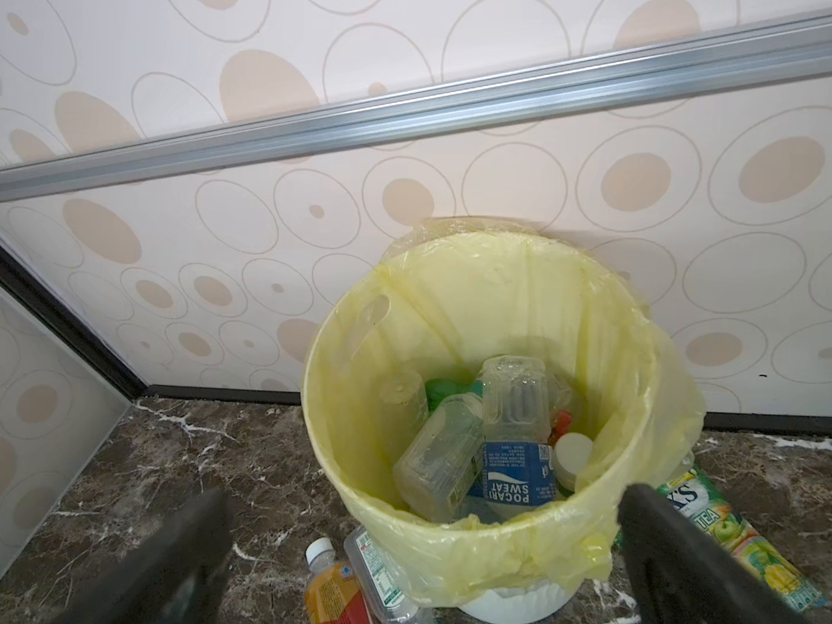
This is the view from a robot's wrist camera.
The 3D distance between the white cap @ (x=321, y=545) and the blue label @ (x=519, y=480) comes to 27.7 cm.
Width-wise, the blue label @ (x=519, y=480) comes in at 6.0 cm.
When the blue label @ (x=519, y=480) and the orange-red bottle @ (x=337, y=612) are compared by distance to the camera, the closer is the blue label.
